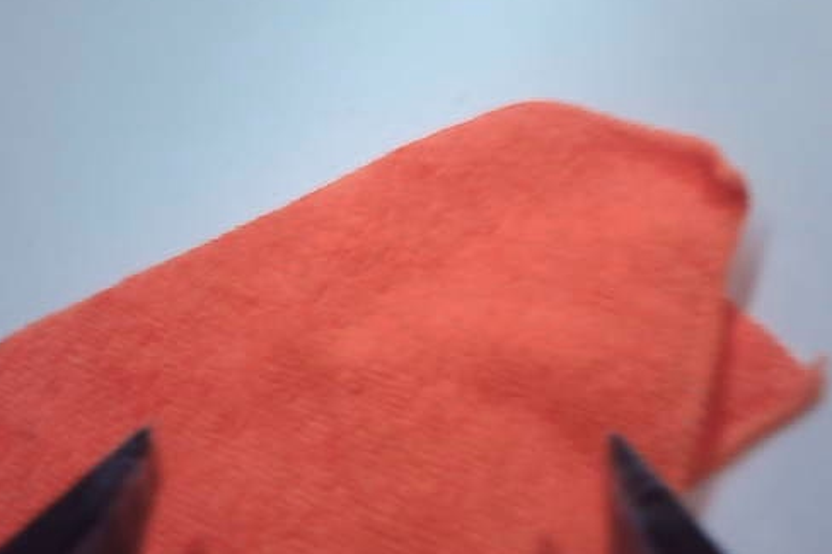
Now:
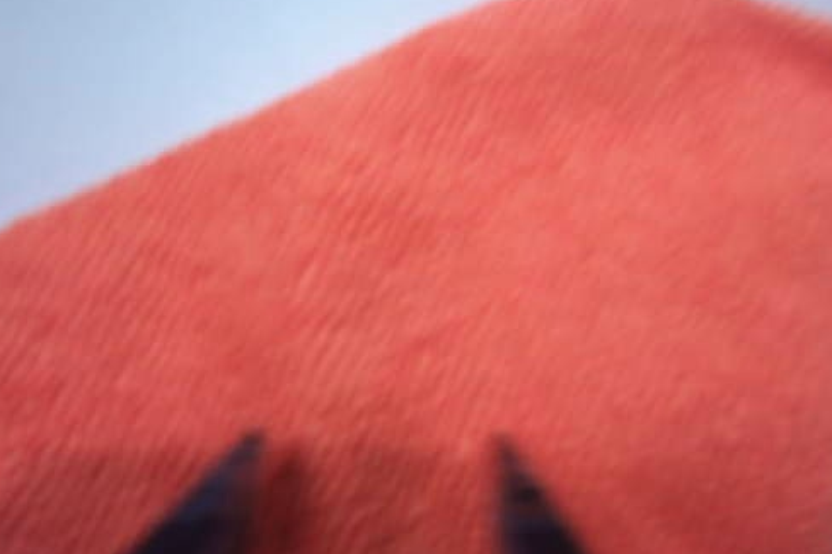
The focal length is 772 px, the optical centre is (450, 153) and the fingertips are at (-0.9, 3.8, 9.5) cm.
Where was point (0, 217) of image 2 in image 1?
[115, 275]
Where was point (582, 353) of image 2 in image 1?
[514, 336]
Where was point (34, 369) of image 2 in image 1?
[140, 363]
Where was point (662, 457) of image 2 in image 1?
[571, 398]
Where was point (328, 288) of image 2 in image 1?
[337, 306]
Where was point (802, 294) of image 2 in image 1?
[658, 297]
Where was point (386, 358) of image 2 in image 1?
[377, 346]
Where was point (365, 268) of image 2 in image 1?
[363, 293]
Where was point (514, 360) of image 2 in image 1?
[464, 346]
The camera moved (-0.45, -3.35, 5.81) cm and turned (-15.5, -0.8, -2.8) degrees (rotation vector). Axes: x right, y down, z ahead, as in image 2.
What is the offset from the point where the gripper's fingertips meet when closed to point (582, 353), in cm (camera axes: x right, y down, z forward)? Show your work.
Match in image 1: (514, 336)
Lens distortion: small
Corrected for the turn = (514, 336) rotated by (15.5, 0.8, 2.8) degrees = (519, 127)
Disparity in y = 127 − 353 = -226 px
Pixels from centre = 127 − 153 = -26 px
Depth = (focal length × move down − pixels from centre × move ahead) ÷ disparity = (772 × (-3.35) − (-26) × 5.81) ÷ (-226) = (-2586.2 − (-151.06)) ÷ (-226) = -2435.14 ÷ (-226) = 10.8 cm
Right of the camera = (x − centre x) × depth ÷ focal length = (582 − 450) × 10.8 ÷ 772 = 1.8 cm
Down from the camera = (y − centre y) × depth ÷ focal length = (353 − 153) × 10.8 ÷ 772 = 2.8 cm
From the fingertips = (right, down, depth) − fingertips = (1.8, 2.8, 10.8) − (-0.9, 3.8, 9.5) = (2.7, -1.0, 1.3) cm
Between the fingers? no
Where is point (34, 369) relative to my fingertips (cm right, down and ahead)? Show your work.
Match in image 1: (140, 363)
Lens distortion: small
Corrected for the turn = (140, 363) rotated by (15.5, 0.8, 2.8) degrees = (158, 134)
Disparity in y = 134 − 369 = -235 px
Pixels from centre = 134 − 153 = -19 px
Depth = (focal length × move down − pixels from centre × move ahead) ÷ disparity = (772 × (-3.35) − (-19) × 5.81) ÷ (-235) = (-2586.2 − (-110.39)) ÷ (-235) = -2475.81 ÷ (-235) = 10.5 cm
Right of the camera = (x − centre x) × depth ÷ focal length = (34 − 450) × 10.5 ÷ 772 = -5.7 cm
Down from the camera = (y − centre y) × depth ÷ focal length = (369 − 153) × 10.5 ÷ 772 = 2.9 cm
From the fingertips = (right, down, depth) − fingertips = (-5.7, 2.9, 10.5) − (-0.9, 3.8, 9.5) = (-4.8, -0.9, 1.0) cm
Between the fingers? maybe
